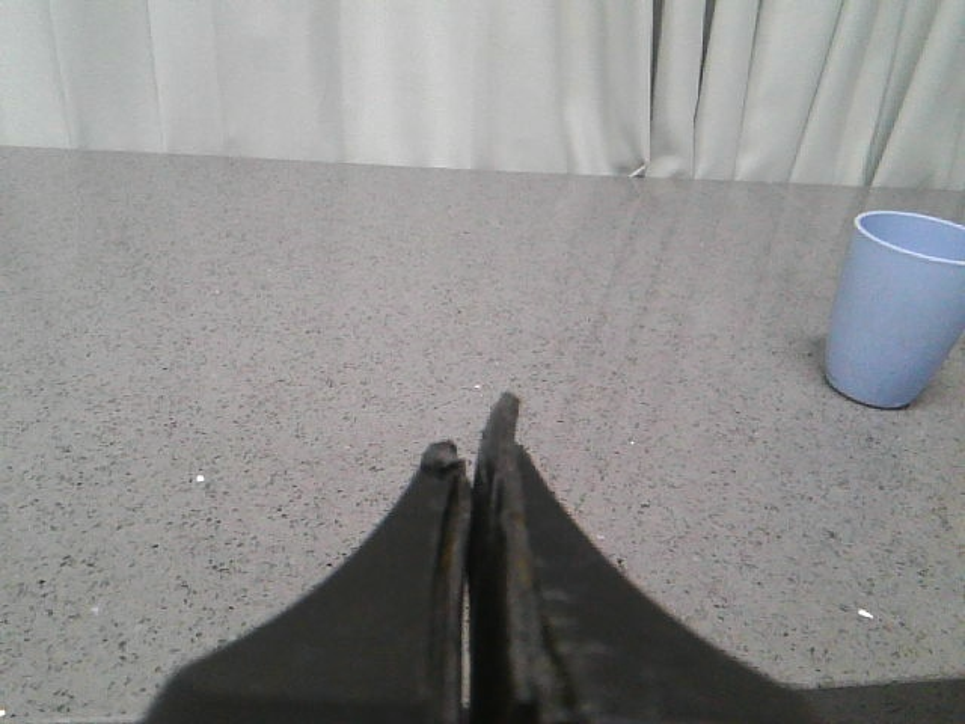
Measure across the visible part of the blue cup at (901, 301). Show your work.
Physical size ≈ 12.1 cm
Edge pixels: (879, 406), (921, 214)
Size in the image = sqrt((921 - 879)^2 + (406 - 214)^2) = 197 px
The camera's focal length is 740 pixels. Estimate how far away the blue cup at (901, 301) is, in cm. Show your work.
Distance = focal length * physical size / size in the image = 740 * 12.1 / 197 = 45.5 cm
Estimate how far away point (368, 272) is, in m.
0.577
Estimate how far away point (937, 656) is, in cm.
30.5
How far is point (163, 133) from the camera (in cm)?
77.5
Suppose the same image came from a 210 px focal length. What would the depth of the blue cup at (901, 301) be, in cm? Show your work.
Distance = focal length * physical size / size in the image = 210 * 12.1 / 197 = 12.9 cm
